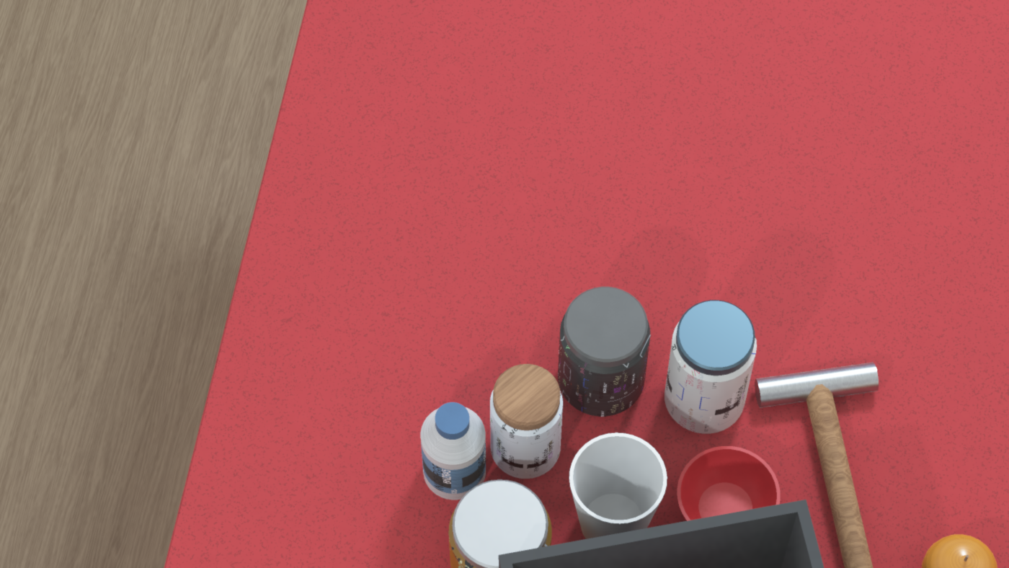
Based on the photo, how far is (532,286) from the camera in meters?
2.32

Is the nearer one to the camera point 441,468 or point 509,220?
point 441,468

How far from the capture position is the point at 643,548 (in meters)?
2.04

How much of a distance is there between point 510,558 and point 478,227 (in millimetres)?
434

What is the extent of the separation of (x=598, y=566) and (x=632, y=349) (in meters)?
0.21

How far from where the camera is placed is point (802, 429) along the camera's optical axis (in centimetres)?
225.2

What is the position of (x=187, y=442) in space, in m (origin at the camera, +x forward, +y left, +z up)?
(3.069, 0.397, -0.199)

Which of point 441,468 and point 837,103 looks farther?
point 837,103

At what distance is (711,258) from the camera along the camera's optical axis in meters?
2.33

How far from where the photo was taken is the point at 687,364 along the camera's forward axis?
2.15 meters

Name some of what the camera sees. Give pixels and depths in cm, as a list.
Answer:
- cup (616, 484): 220.5 cm
- hammer (829, 441): 222.0 cm

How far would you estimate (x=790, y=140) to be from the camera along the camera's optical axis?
7.840 ft

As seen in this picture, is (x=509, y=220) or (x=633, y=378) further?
(x=509, y=220)

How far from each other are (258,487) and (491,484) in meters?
0.24

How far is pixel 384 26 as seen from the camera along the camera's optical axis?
96.39 inches

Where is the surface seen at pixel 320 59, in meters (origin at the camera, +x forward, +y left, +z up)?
(2.431, 0.182, 0.222)

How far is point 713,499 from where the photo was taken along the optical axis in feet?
7.27

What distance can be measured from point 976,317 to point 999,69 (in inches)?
10.87
